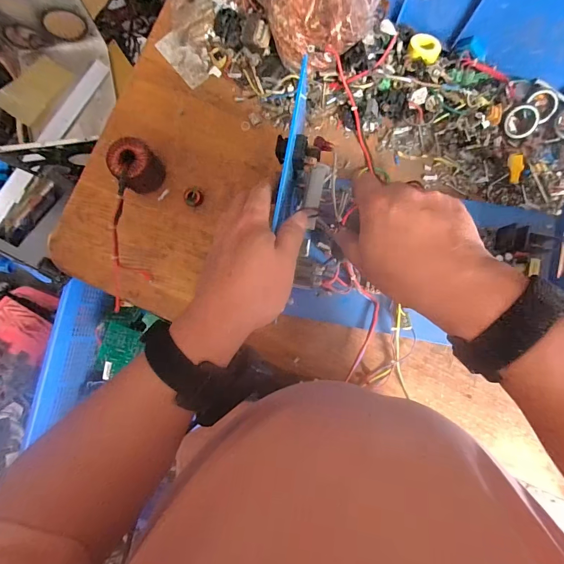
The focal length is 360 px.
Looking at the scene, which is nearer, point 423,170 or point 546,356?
point 546,356

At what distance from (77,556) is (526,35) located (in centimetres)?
72.7

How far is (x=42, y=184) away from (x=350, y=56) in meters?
0.81

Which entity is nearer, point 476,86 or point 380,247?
point 380,247

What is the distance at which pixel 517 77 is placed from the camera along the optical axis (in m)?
0.55

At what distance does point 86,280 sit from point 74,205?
12.2cm

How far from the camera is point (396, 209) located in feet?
0.81

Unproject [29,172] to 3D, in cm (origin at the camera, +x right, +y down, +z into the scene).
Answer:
(-61.1, -26.4, 87.2)

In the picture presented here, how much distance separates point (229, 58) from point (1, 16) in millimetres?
663

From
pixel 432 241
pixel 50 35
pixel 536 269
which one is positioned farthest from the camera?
pixel 50 35

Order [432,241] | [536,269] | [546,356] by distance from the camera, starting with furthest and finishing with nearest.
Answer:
[536,269] > [432,241] > [546,356]

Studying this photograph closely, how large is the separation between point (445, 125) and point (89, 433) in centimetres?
60.5

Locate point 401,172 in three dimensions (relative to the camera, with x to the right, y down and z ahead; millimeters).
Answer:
(191, -175, 575)

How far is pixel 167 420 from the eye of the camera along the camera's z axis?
245 mm

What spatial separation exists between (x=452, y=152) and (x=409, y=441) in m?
0.47

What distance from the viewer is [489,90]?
0.54 meters

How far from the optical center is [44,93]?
0.90 meters

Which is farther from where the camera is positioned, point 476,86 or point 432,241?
point 476,86

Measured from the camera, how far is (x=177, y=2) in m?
0.60

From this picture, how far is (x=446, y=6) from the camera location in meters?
0.51

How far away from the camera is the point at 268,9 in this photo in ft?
1.70

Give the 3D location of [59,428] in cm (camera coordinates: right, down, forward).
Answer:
(-15.0, 9.9, 24.3)

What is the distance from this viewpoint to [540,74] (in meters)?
0.53
